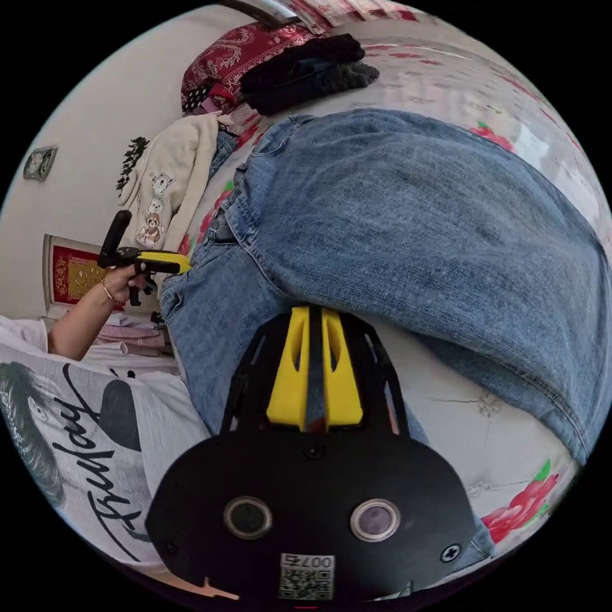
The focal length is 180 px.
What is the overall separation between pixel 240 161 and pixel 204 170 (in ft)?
0.557

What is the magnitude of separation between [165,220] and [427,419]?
0.842 metres

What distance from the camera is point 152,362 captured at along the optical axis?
1026mm

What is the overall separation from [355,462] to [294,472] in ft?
0.059

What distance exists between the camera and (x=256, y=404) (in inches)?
2.50

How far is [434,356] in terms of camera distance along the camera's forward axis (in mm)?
147

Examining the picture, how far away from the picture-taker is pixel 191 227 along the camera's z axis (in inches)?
18.27

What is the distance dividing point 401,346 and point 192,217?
0.677 meters

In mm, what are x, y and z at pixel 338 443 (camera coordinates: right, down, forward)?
(9, 40, 46)

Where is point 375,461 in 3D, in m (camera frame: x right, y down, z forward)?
(0.020, 0.044, 0.040)

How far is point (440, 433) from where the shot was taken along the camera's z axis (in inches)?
5.15

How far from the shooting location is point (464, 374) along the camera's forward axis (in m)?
0.126

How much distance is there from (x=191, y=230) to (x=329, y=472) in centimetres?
64.2

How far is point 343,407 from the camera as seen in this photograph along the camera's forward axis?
2.45 inches

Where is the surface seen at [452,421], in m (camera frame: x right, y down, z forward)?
(0.146, 0.110, 0.128)

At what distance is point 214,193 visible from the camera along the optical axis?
16.46 inches

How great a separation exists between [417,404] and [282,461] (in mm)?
166

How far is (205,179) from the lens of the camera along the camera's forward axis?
447 mm
